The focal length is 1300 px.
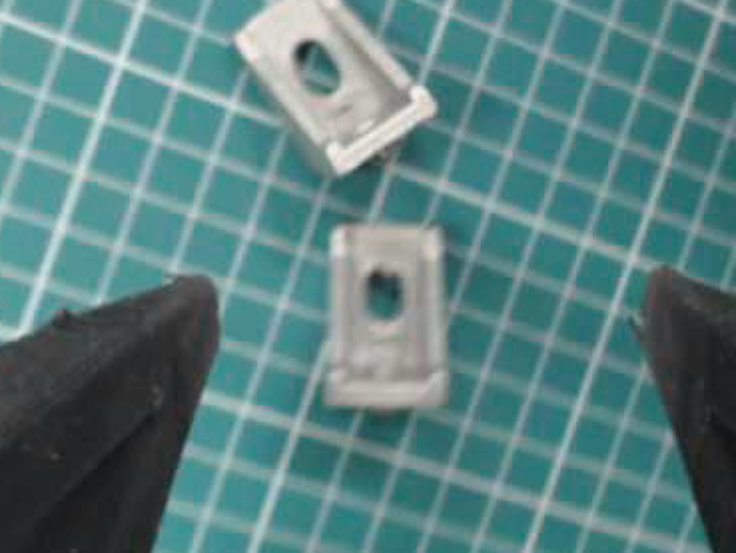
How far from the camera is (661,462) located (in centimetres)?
24.2

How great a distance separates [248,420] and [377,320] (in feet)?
0.093

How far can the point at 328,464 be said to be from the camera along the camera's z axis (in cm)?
22.7

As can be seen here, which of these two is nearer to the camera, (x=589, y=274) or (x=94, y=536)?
(x=94, y=536)

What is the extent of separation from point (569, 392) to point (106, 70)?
0.325 ft

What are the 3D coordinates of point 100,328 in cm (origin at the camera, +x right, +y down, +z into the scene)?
(-2.6, 0.5, 12.7)

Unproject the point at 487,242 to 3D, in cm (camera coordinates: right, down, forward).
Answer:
(2.1, -0.6, 23.0)

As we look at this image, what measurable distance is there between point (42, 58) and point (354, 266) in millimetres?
60

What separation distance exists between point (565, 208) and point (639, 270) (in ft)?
0.061

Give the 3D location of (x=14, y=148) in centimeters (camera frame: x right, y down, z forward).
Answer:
(-5.7, -2.1, 21.0)

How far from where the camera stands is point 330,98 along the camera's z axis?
21.5 centimetres

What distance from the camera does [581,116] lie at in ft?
0.758

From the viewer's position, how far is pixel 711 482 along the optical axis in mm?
132

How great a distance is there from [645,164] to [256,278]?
0.243ft

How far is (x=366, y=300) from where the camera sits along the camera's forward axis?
219mm

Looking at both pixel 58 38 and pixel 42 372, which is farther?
pixel 58 38

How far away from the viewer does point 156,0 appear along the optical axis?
0.695 ft

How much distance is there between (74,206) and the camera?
0.213 metres

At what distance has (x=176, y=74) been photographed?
0.214 metres

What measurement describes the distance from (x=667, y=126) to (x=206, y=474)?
10.3cm

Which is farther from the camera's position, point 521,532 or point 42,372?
point 521,532
